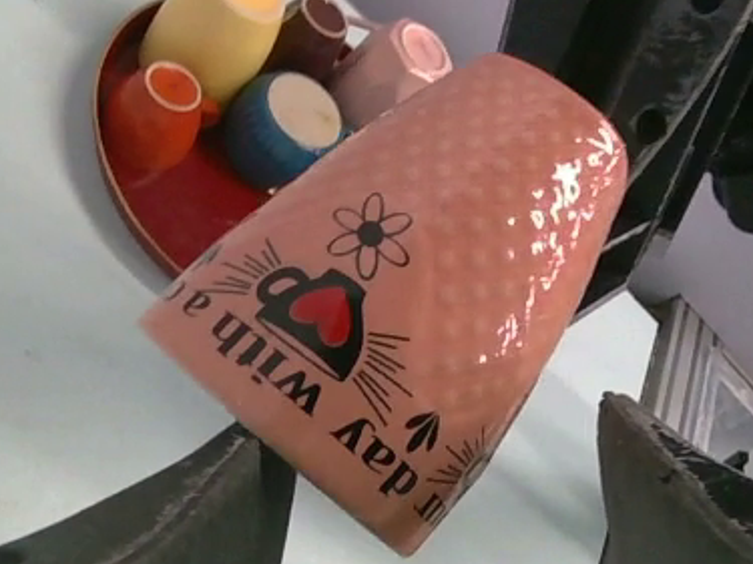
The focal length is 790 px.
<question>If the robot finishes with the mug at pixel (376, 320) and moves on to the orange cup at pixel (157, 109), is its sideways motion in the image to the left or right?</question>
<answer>left</answer>
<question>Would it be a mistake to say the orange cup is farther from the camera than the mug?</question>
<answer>no</answer>
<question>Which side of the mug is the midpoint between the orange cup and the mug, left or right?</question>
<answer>left</answer>
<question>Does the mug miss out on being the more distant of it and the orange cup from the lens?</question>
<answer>yes</answer>
